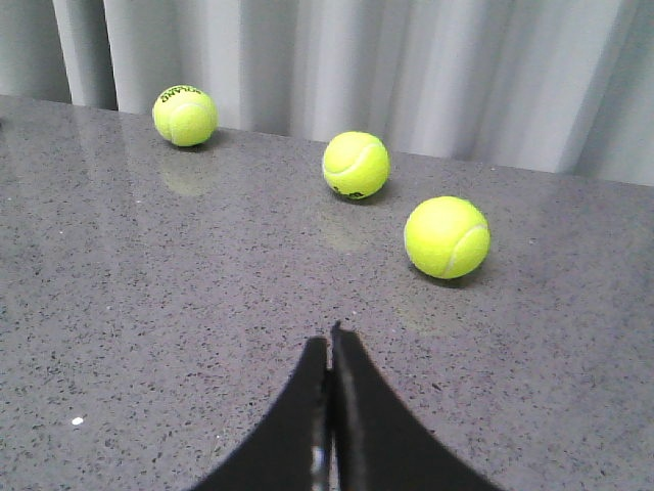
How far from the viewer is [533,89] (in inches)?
23.33

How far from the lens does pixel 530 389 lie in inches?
12.96

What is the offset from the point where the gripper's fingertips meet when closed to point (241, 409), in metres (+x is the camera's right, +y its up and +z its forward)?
(-0.051, -0.071, 0.180)

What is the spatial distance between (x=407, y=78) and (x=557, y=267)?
287 mm

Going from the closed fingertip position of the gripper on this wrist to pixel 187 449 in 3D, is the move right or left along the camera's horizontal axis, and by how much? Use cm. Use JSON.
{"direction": "left", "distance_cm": 7.6}

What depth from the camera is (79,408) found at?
0.943 feet

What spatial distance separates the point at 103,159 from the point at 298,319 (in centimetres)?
31.1

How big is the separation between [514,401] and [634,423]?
73mm

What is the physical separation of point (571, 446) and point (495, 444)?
4.6 centimetres

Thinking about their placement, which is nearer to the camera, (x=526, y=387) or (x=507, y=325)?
(x=526, y=387)

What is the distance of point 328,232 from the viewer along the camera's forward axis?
459mm

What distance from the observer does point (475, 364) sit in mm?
342

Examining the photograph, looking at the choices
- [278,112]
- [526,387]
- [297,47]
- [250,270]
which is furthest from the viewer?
[278,112]

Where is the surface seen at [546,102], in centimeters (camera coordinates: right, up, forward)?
(25.9, 15.2, 59.1)

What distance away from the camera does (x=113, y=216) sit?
44.9cm

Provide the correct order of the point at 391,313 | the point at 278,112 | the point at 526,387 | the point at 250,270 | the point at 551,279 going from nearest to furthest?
the point at 526,387 < the point at 391,313 < the point at 250,270 < the point at 551,279 < the point at 278,112

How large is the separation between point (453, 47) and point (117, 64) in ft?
1.317

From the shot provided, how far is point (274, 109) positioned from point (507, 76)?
28.5cm

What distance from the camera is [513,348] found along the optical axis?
1.177ft

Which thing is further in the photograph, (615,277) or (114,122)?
(114,122)

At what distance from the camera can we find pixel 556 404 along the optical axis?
322mm

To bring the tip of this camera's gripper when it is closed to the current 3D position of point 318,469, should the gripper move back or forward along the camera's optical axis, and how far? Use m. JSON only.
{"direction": "back", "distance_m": 0.050}

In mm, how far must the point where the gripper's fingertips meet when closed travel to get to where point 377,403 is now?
34

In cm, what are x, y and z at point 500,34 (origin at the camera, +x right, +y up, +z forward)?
(19.6, 22.1, 56.4)

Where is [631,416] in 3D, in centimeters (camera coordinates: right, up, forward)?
(19.3, -11.5, 31.9)

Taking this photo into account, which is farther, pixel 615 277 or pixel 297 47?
pixel 297 47

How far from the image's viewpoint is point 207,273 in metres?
0.395
